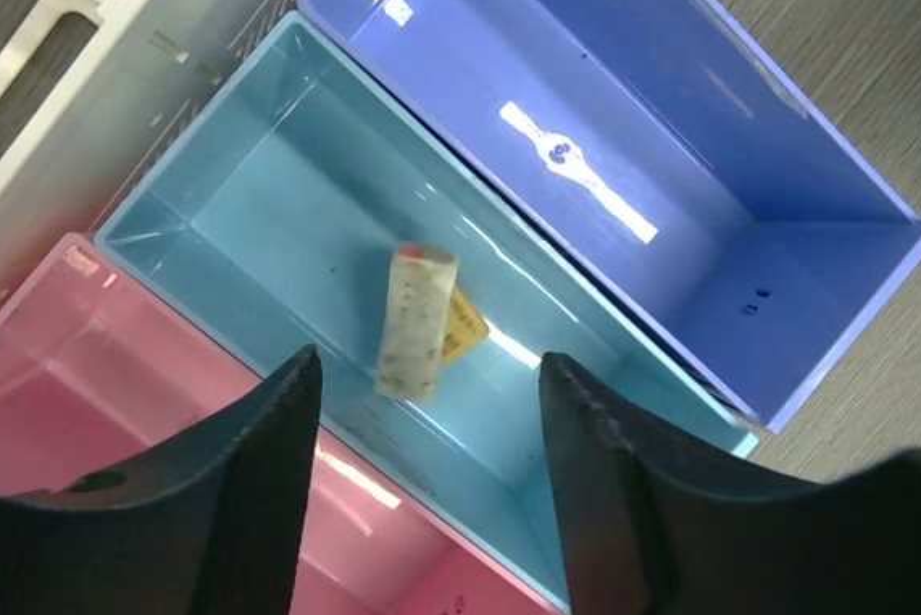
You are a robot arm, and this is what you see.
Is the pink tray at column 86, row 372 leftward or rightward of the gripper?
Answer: The pink tray at column 86, row 372? left.
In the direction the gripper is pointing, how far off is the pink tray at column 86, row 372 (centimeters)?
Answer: The pink tray at column 86, row 372 is 3.7 cm ahead.
